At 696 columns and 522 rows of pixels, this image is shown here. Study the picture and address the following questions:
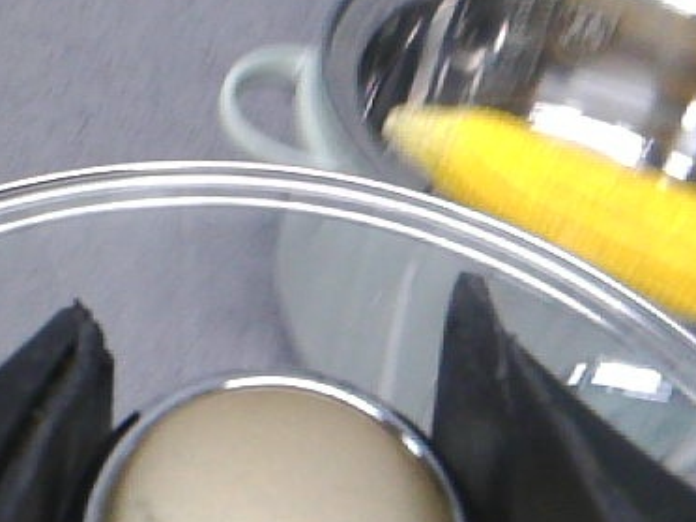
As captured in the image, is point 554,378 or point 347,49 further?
point 347,49

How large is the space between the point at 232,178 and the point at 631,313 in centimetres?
8.6

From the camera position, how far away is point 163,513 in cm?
9.6

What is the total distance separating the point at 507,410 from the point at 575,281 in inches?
3.68

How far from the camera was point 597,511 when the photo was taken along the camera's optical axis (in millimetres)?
83

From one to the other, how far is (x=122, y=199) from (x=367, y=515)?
0.114m

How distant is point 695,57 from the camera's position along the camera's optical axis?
430 millimetres

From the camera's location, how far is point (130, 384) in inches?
14.80

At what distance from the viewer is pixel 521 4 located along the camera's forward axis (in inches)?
17.00

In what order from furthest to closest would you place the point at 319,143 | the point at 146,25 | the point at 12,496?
the point at 146,25 > the point at 319,143 > the point at 12,496

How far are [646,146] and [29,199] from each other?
0.344 meters

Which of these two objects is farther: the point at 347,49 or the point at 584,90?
the point at 584,90

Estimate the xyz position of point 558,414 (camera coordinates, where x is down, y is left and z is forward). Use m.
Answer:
(0.015, -0.021, 0.096)

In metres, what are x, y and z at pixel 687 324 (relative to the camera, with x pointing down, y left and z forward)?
(0.018, -0.099, 0.280)

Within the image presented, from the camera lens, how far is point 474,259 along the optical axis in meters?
0.203

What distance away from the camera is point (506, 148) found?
38.3 cm

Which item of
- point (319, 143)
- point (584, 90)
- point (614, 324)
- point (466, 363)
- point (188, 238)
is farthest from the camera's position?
point (584, 90)

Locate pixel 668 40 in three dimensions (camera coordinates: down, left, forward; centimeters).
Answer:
(-10.3, -15.0, 43.3)

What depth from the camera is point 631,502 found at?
8.1 cm

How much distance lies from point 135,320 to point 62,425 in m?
0.303

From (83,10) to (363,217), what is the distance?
439 mm

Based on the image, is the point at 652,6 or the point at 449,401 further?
the point at 652,6

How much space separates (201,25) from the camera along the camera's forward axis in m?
0.583
